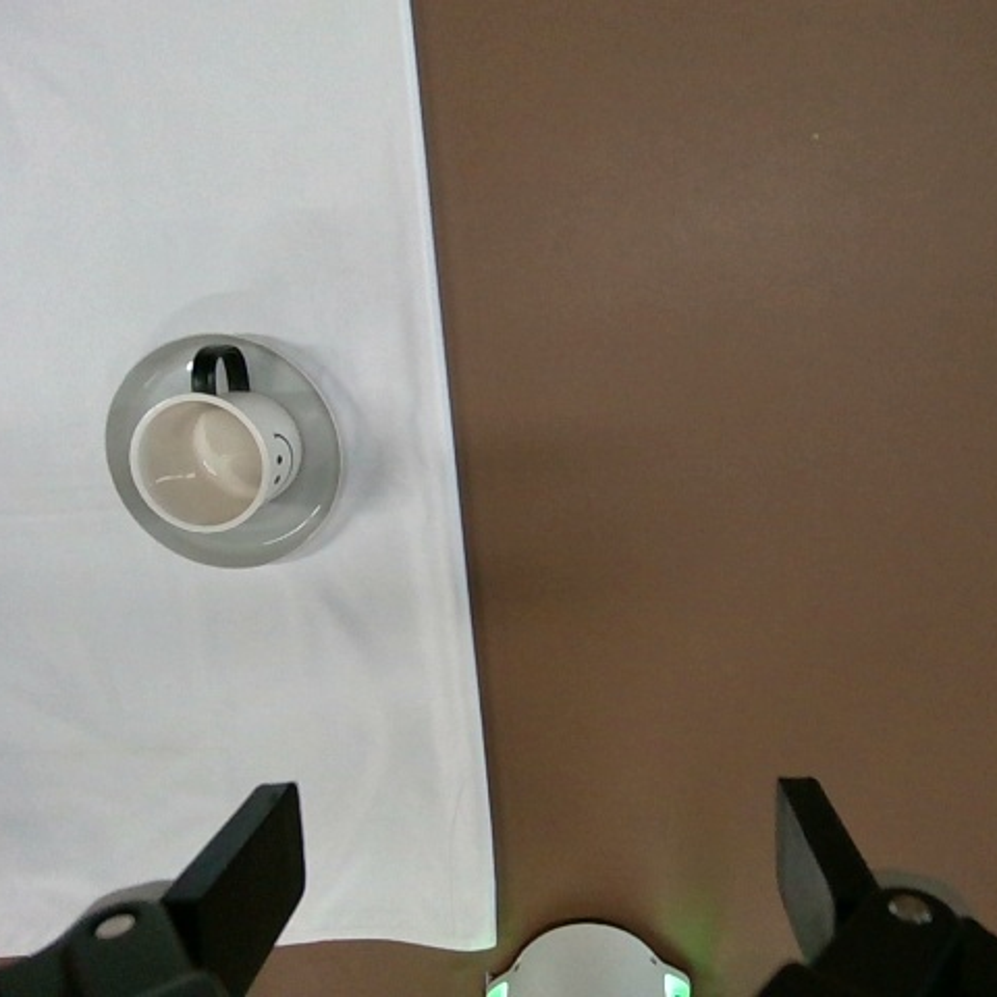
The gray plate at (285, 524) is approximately 7.2 inches in width.
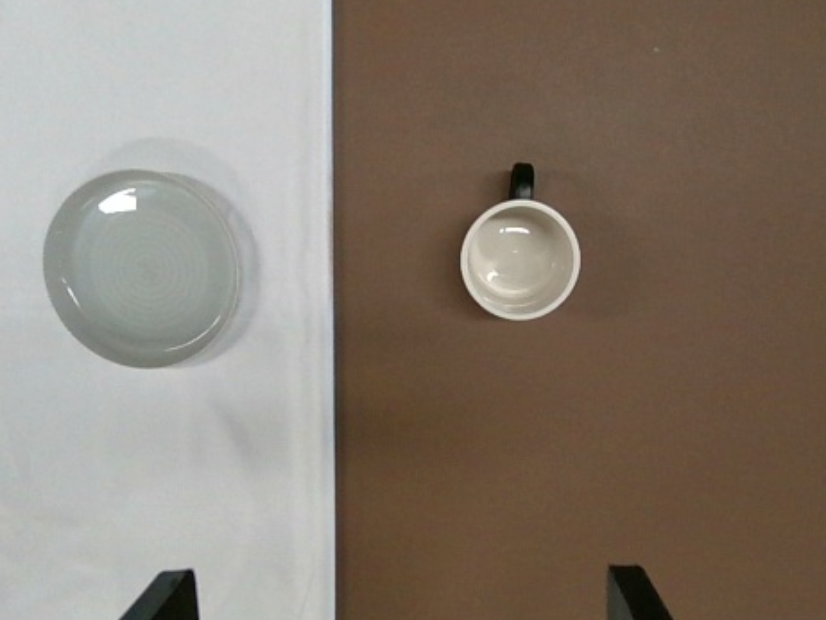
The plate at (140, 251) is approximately 7.1 inches in width.
